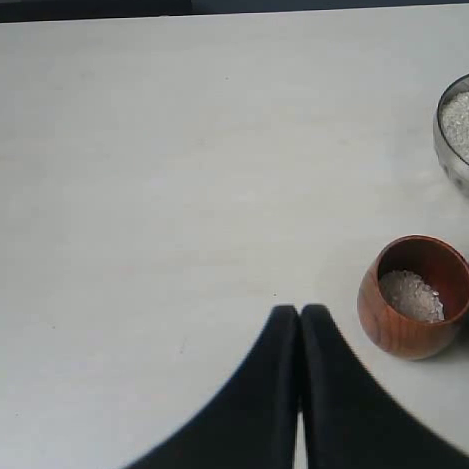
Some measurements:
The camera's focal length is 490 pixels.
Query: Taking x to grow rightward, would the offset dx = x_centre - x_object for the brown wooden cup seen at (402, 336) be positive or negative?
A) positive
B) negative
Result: B
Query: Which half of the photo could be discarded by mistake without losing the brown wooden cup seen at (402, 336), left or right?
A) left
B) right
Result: A
